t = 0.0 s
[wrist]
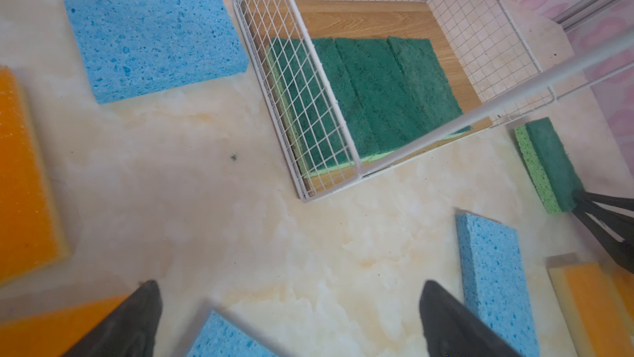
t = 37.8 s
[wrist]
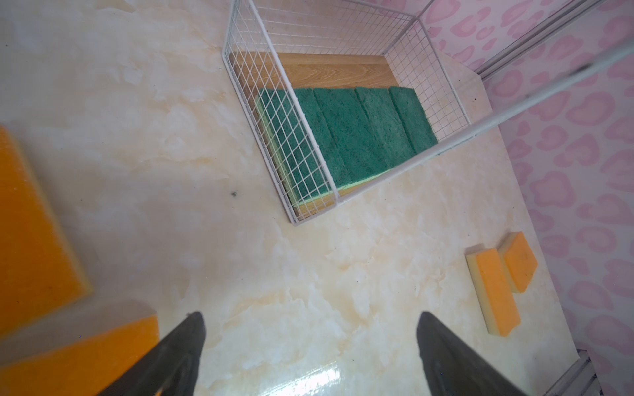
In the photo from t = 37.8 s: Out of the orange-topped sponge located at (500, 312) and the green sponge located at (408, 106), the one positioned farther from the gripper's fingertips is the orange-topped sponge.
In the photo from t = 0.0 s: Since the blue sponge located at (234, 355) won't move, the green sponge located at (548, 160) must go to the left in the image to meet it.
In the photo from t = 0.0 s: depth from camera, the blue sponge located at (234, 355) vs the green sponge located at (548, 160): closer
